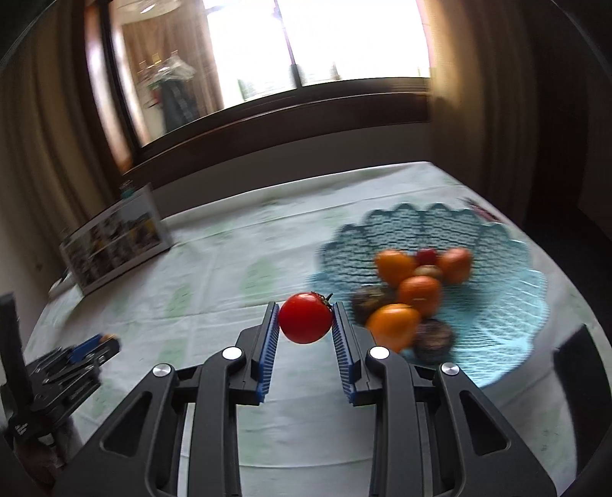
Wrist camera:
Of pixel [194, 213] and pixel [414, 199], the more remote from the camera is pixel [194, 213].
Looking through the camera, pixel [373, 420] is about 138 mm away.
Pixel [157, 148] has a depth from the camera of 749 mm.
Measured from the camera, the closer of pixel [428, 400] and pixel [368, 109] is pixel [428, 400].
